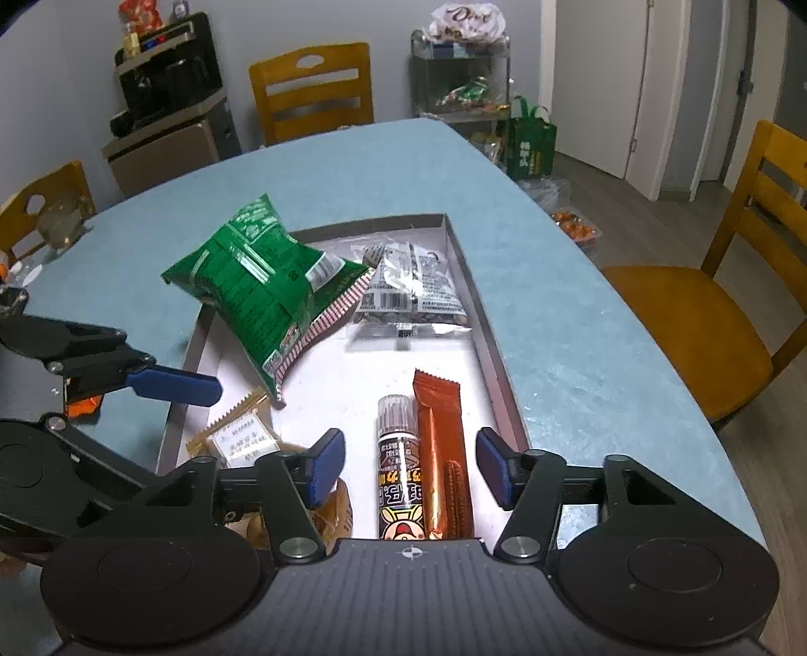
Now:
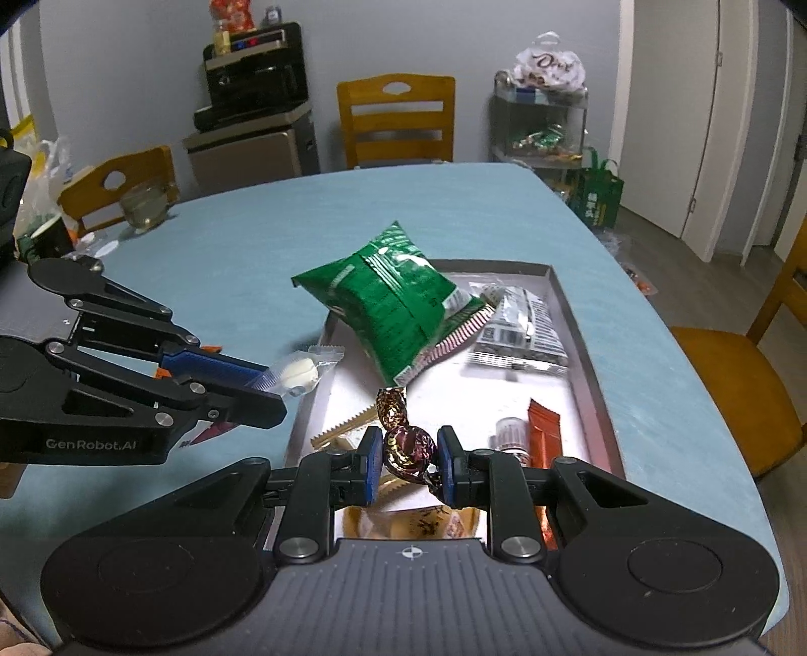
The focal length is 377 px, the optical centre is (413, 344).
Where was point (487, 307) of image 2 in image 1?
[370, 270]
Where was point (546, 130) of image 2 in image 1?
[470, 84]
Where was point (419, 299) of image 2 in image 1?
[277, 275]
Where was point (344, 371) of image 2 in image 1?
[227, 364]
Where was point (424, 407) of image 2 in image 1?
[304, 393]
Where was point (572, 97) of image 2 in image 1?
[493, 47]
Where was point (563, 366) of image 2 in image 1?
[461, 325]
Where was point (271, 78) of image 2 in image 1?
[182, 72]
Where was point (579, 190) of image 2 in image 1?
[510, 140]
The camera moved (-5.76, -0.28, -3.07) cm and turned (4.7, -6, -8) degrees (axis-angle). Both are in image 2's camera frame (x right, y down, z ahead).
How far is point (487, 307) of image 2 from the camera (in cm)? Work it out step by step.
Same point in image 1: (370, 270)
Lens distortion: small
Without the rotation = (370, 270) rotated by (-4.7, 6, 8) degrees = (418, 299)
Shift in x = 418 - 487 = -69 px
Pixels from centre = 418 - 413 = 5 px
Depth = (focal length * move right - pixels from centre * move ahead) / shift = (377 * (-5.76) - 5 * (-3.07)) / (-69) = (-2171.52 - (-15.35)) / (-69) = -2156.17 / (-69) = 31.2 cm
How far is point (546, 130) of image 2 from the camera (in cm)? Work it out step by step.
Same point in image 1: (470, 84)
Lens distortion: too large to triangulate
Estimated depth ~ 126.3 cm
